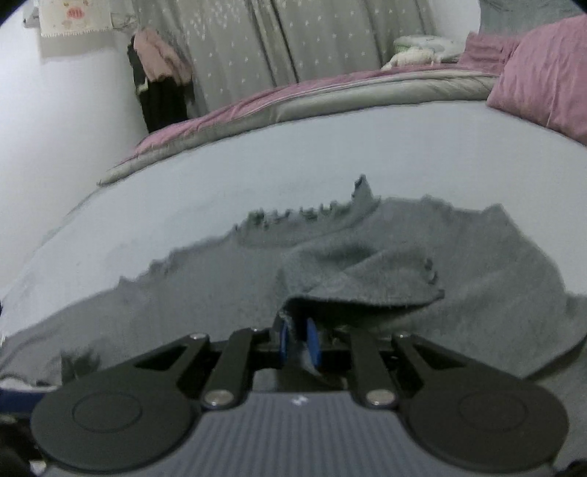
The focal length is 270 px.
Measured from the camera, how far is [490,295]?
0.14 m

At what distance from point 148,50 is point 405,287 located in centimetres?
275.9

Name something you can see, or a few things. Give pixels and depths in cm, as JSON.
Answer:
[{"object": "sleeve cuff", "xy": [367, 289], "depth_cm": 14.1}]

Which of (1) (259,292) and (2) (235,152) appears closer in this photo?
(1) (259,292)

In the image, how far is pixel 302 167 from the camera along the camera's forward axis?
417 millimetres

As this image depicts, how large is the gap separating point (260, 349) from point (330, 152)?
1.374 feet

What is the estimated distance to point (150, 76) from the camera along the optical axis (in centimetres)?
174.3

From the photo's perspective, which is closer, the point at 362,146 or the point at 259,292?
the point at 259,292

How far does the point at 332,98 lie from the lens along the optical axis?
0.75 m

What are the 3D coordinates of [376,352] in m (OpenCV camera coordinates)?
(0.024, 0.031, 0.077)

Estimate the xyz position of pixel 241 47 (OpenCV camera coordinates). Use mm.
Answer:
(-493, -1734, 1796)

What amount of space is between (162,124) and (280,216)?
2.45 m

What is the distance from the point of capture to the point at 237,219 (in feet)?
1.06

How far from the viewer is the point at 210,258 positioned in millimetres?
264

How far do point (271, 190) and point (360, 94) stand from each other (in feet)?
1.92

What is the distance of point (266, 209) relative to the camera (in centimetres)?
32.4

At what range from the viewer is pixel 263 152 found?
1.864ft
